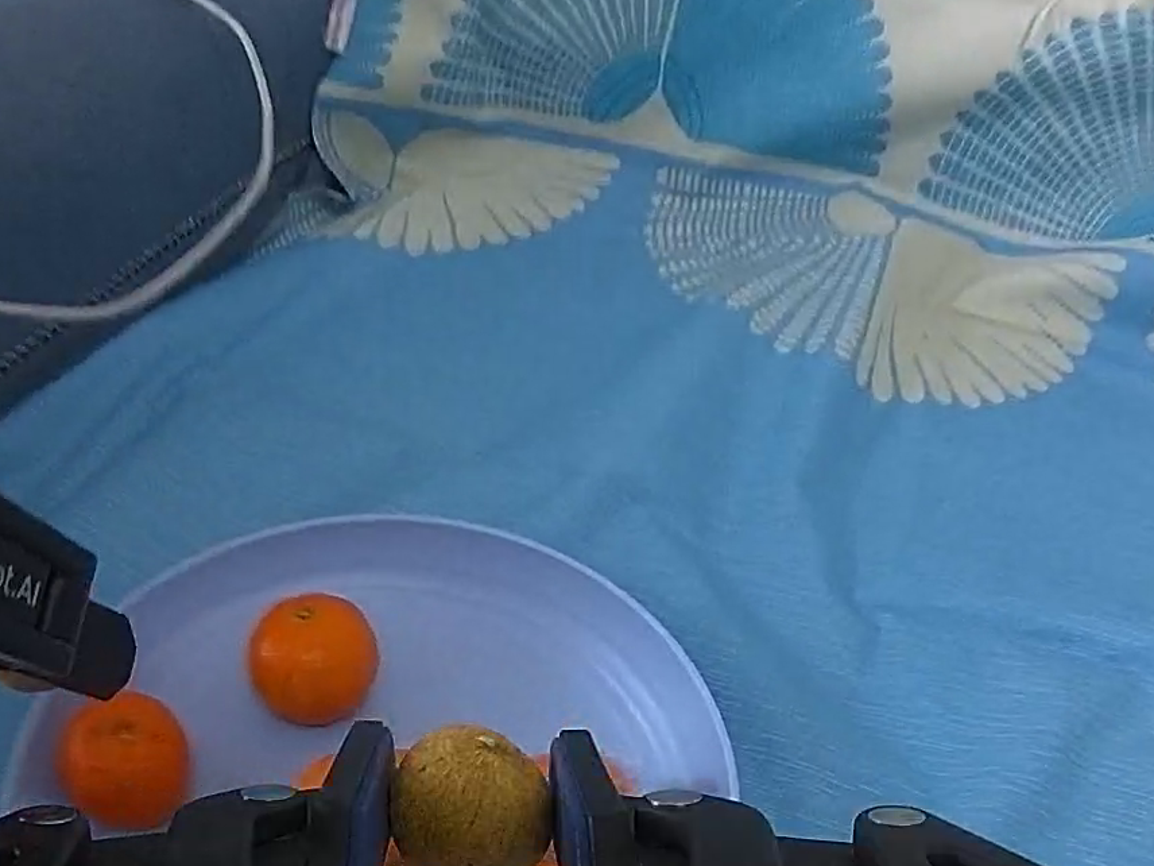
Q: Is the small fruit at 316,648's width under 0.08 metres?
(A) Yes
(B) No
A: A
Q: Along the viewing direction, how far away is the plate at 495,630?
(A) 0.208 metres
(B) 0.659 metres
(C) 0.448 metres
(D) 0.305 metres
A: D
